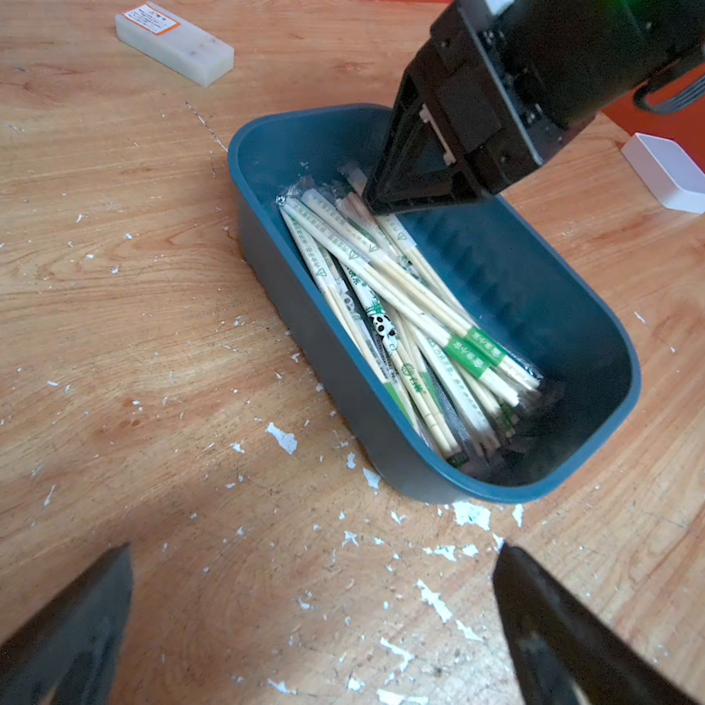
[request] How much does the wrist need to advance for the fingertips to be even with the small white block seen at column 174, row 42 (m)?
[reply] 0.369 metres or so.
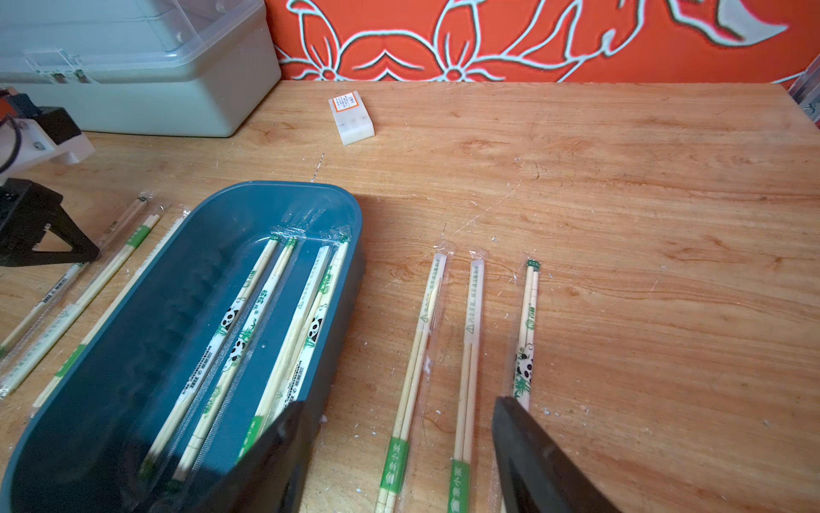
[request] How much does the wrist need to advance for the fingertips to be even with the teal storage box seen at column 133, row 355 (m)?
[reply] 0.097 metres or so.
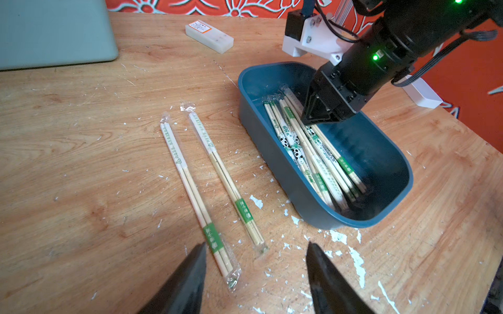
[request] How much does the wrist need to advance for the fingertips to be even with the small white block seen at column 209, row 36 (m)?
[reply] 0.382 metres or so.
